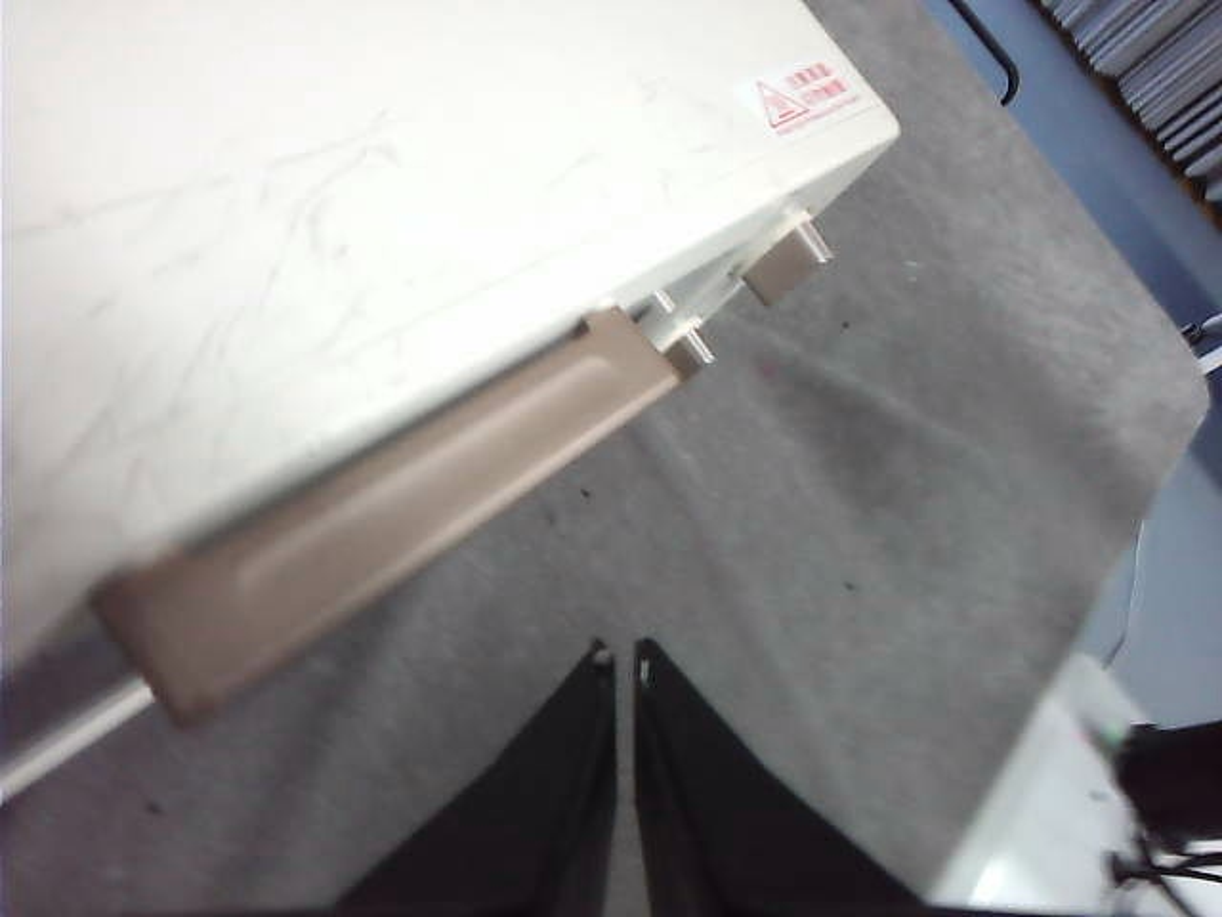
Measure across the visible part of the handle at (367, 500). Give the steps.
True size: about 13.4 cm
Edge pixels: (132, 664), (629, 319)
Size in pixels = sqrt((629 - 132)^2 + (664 - 319)^2) = 605 px
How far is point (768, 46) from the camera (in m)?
0.281
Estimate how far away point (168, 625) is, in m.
0.148
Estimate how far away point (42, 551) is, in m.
0.134
